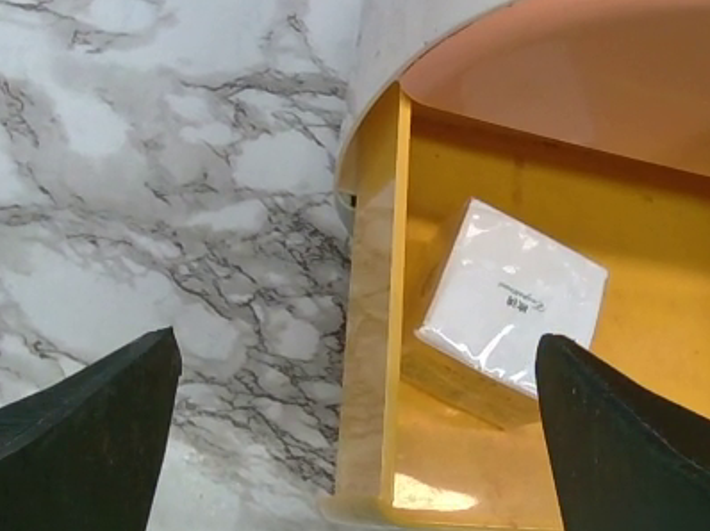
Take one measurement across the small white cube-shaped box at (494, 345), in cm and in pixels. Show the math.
Actual size ≈ 6.8 cm
Edge pixels: (464, 409), (547, 236)
Size in the image = sqrt((547 - 464)^2 + (409 - 236)^2) = 192 px
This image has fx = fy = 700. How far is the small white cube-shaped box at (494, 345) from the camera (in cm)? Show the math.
Distance from the camera = focal length * actual size / size in the image = 700 * 6.8 / 192 = 24.8 cm
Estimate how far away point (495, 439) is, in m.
0.263
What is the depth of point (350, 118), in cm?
24.3
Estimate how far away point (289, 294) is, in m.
0.363
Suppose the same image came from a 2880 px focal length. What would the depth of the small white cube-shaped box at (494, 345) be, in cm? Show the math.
Distance from the camera = focal length * actual size / size in the image = 2880 * 6.8 / 192 = 102.0 cm
